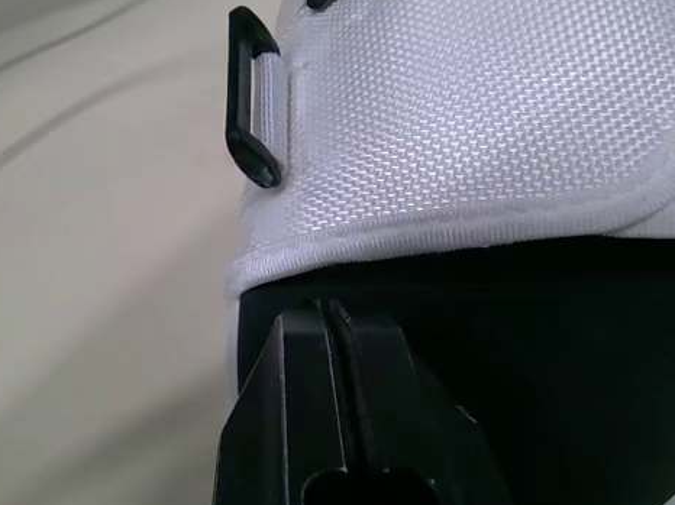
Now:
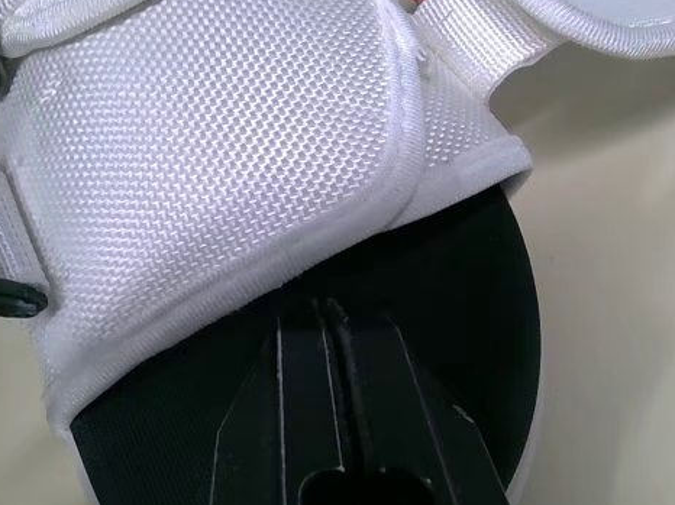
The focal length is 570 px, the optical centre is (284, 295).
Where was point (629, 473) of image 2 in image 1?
out of view
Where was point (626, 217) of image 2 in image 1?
out of view
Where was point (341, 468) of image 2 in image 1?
on the gripper
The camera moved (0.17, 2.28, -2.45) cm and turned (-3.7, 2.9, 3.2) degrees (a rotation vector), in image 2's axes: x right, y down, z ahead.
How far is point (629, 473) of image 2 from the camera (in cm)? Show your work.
In image 1: out of view, so can't triangulate
Depth ≈ 9.9 cm
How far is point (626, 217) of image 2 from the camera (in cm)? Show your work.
In image 1: out of view, so can't triangulate
Depth ≈ 12.7 cm
